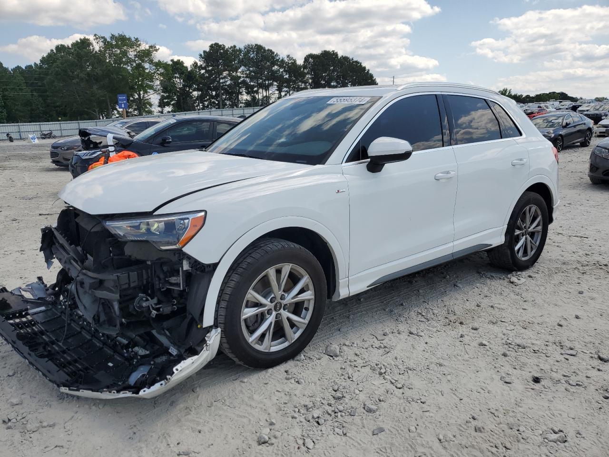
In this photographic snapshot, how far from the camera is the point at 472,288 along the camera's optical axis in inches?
185

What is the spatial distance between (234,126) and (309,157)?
4.59 feet

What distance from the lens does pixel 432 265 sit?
13.1 feet

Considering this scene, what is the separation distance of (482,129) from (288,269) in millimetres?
2595

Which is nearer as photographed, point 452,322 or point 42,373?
point 42,373

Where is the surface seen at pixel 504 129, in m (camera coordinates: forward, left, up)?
(4.70, -2.02, 0.99)

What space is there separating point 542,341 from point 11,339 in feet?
12.4

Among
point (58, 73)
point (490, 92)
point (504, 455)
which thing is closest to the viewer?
point (504, 455)

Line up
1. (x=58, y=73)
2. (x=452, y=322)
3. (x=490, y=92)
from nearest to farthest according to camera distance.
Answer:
1. (x=452, y=322)
2. (x=490, y=92)
3. (x=58, y=73)

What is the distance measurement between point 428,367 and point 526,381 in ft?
2.06

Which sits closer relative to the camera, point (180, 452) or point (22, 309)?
point (180, 452)

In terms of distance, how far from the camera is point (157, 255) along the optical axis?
271cm

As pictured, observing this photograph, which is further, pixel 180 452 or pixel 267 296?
pixel 267 296

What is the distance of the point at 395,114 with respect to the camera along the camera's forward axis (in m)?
3.73

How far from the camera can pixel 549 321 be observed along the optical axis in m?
3.96

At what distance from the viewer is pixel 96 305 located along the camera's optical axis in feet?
9.62

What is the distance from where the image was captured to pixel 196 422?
271 centimetres

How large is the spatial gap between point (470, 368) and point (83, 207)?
277 cm

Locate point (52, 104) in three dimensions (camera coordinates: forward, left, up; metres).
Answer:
(78.38, 42.29, 20.73)

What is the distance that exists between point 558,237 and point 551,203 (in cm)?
154

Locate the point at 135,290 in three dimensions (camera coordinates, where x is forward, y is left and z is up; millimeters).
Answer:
(2783, 1008, -367)

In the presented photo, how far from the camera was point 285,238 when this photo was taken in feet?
10.7

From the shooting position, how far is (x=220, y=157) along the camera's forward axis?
365 cm
